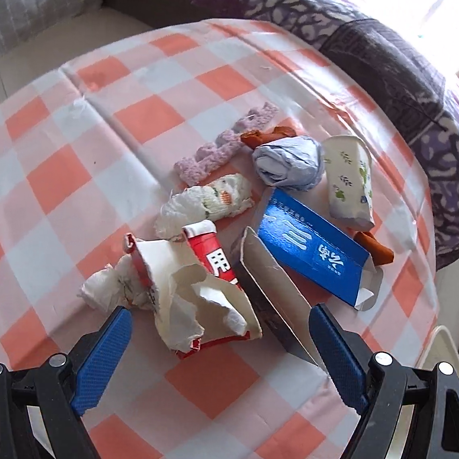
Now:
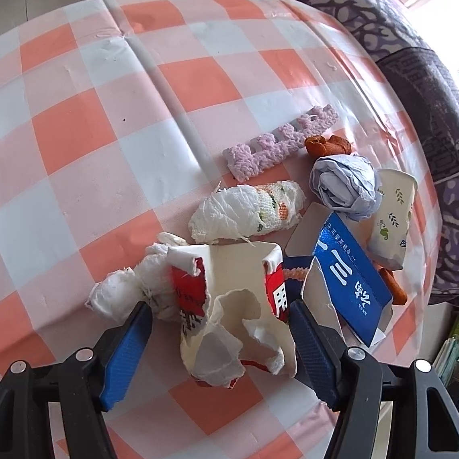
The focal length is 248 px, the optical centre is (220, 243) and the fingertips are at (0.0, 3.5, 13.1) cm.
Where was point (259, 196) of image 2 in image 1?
[202, 190]
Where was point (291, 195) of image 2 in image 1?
[233, 183]
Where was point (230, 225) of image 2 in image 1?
[182, 218]
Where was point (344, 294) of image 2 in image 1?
[305, 258]
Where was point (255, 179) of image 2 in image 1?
[204, 181]
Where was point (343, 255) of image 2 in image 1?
[296, 223]
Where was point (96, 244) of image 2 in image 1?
[87, 258]
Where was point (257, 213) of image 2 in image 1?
[201, 203]
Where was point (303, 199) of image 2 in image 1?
[248, 185]
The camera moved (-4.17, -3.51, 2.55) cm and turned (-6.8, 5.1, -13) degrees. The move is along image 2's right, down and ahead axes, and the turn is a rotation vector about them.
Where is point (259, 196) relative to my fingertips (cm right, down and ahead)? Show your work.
Match in image 1: (202, 190)
Lens distortion: small
Without the rotation = (202, 190) rotated by (6.8, -5.1, 13) degrees = (195, 152)
Disparity in x = 195 − 259 = -64 px
Pixels from centre = 195 − 220 = -25 px
Depth = (focal length × move right − pixels from centre × move ahead) ÷ disparity = (248 × (-4.17) − (-25) × 2.55) ÷ (-64) = (-1034.16 − (-63.75)) ÷ (-64) = -970.41 ÷ (-64) = 15.2 cm
Right of the camera = (x − centre x) × depth ÷ focal length = (259 − 220) × 15.2 ÷ 248 = 2.4 cm
Down from the camera = (y − centre y) × depth ÷ focal length = (196 − 243) × 15.2 ÷ 248 = -2.9 cm
Offset = (right, down, depth) − fingertips = (2.4, -2.9, 15.2) − (0.0, 3.5, 13.1) = (2.4, -6.4, 2.1) cm
Between the fingers? no
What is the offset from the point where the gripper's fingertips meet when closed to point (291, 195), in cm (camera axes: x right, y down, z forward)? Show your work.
Match in image 1: (233, 183)
Lens distortion: small
Without the rotation = (233, 183) rotated by (6.8, -5.1, 13) degrees = (228, 153)
Disparity in x = 228 − 291 = -63 px
Pixels from centre = 228 − 220 = 8 px
Depth = (focal length × move right − pixels from centre × move ahead) ÷ disparity = (248 × (-4.17) − 8 × 2.55) ÷ (-63) = (-1034.16 − 20.4) ÷ (-63) = -1054.56 ÷ (-63) = 16.7 cm
Right of the camera ≈ 5.0 cm
Down from the camera ≈ -3.4 cm
Offset = (right, down, depth) − fingertips = (5.0, -3.4, 16.7) − (0.0, 3.5, 13.1) = (5.0, -6.9, 3.6) cm
Between the fingers? no
